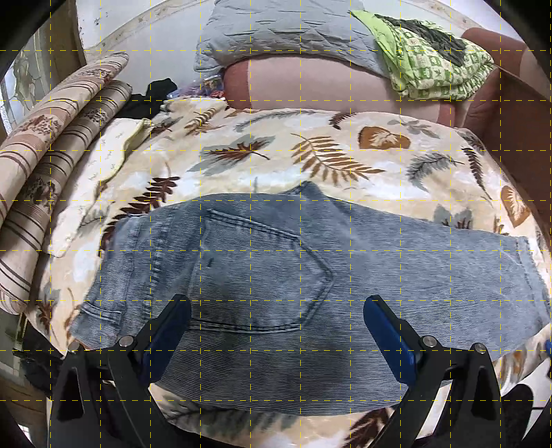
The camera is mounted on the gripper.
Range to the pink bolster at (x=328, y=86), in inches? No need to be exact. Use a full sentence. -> The depth at the pink bolster at (x=328, y=86) is 19 in.
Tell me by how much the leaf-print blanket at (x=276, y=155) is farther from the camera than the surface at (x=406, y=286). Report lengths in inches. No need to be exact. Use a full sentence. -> The camera's distance to the leaf-print blanket at (x=276, y=155) is greater than its distance to the surface at (x=406, y=286) by 7 in.
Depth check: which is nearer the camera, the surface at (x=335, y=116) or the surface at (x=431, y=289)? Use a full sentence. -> Between the surface at (x=431, y=289) and the surface at (x=335, y=116), the nearer to the camera turns out to be the surface at (x=431, y=289).
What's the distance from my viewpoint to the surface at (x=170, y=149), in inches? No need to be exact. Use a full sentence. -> The surface at (x=170, y=149) lies at roughly 14 in from the camera.
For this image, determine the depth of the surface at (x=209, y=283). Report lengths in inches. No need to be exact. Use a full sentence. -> From the viewpoint of this photo, the surface at (x=209, y=283) is 7 in away.
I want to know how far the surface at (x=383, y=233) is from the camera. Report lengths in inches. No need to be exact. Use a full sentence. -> The range from the camera to the surface at (x=383, y=233) is 8 in.
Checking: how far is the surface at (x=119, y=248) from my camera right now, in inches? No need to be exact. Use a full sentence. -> The range from the camera to the surface at (x=119, y=248) is 7 in.
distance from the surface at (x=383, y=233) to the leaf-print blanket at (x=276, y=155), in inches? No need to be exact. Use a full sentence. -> Between the surface at (x=383, y=233) and the leaf-print blanket at (x=276, y=155), the distance is 9 in.
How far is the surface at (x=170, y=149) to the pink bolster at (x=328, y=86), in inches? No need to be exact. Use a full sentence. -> The real-world distance between the surface at (x=170, y=149) and the pink bolster at (x=328, y=86) is approximately 18 in.
